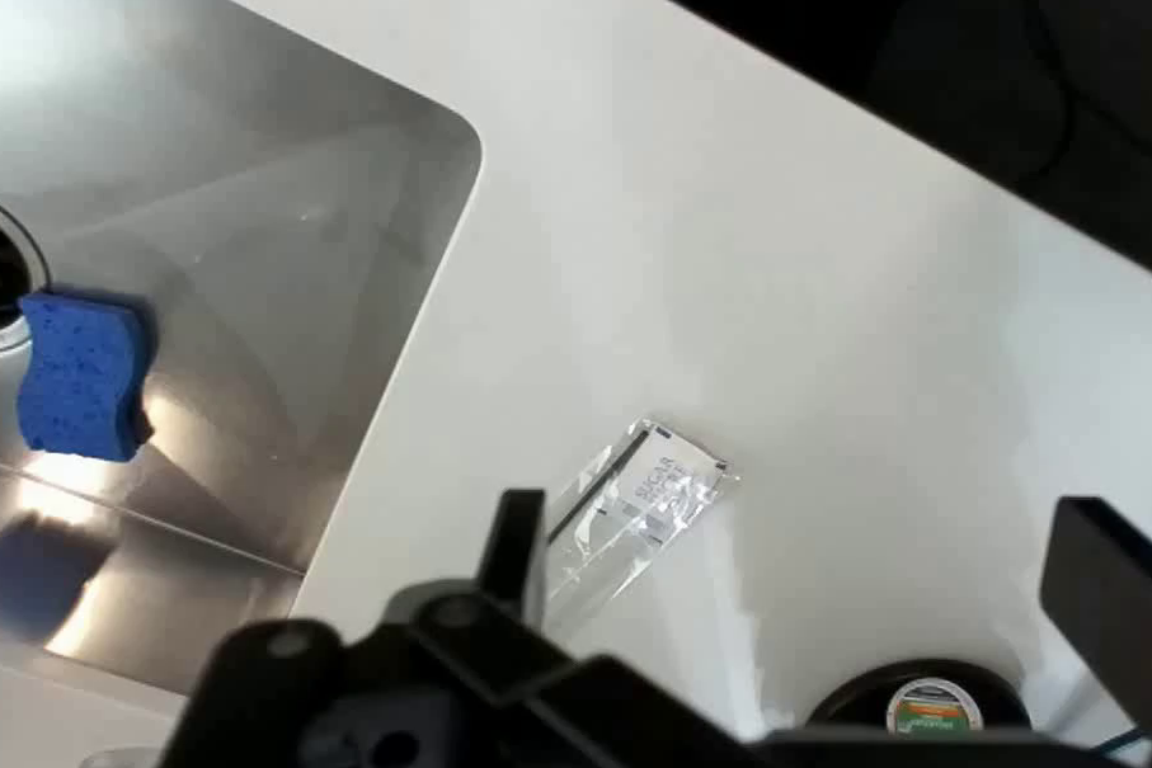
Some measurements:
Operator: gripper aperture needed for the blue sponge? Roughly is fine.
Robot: around 77 millimetres
